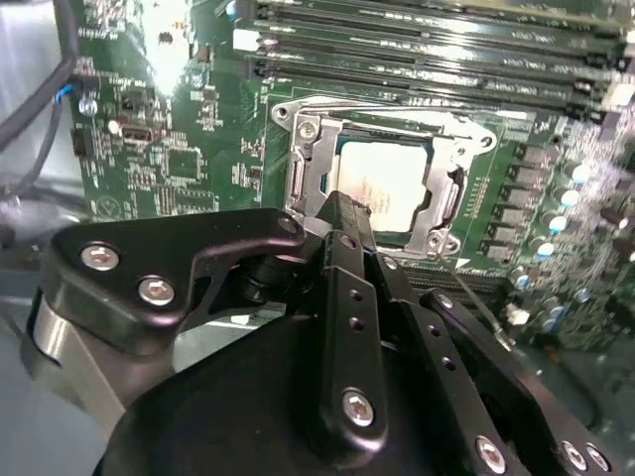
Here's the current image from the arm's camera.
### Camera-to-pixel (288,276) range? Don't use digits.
one hundred fourteen millimetres

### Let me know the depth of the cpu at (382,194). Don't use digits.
one hundred eighty-eight millimetres

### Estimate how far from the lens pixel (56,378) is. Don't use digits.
seventy-eight millimetres

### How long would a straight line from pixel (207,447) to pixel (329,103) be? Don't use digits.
one hundred forty-nine millimetres

